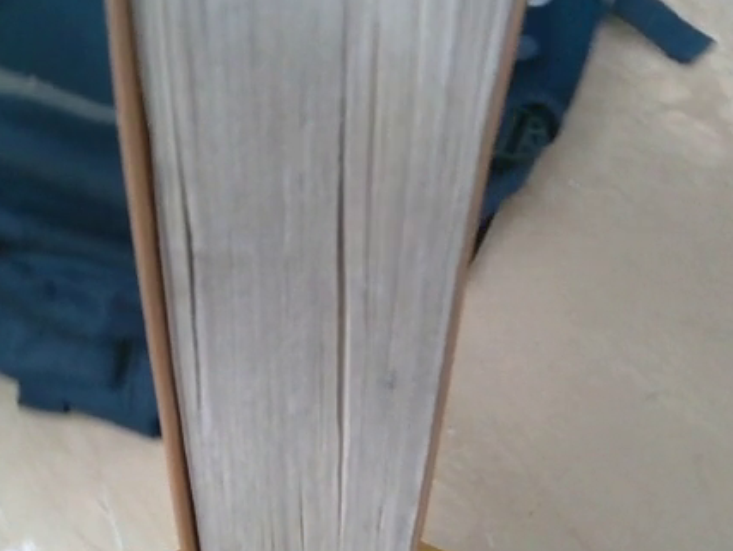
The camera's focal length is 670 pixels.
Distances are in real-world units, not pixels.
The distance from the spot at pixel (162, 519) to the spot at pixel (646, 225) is 27.8 centimeters.
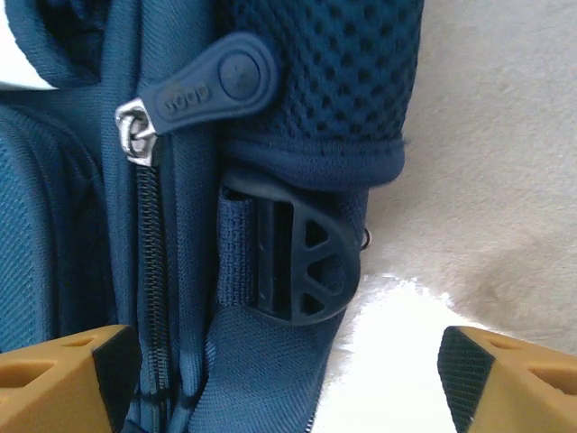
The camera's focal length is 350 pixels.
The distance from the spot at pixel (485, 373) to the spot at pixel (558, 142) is 5.8 centimeters.
